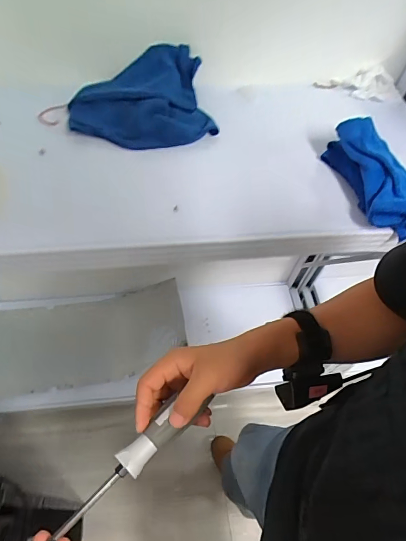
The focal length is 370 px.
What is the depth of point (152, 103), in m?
0.616
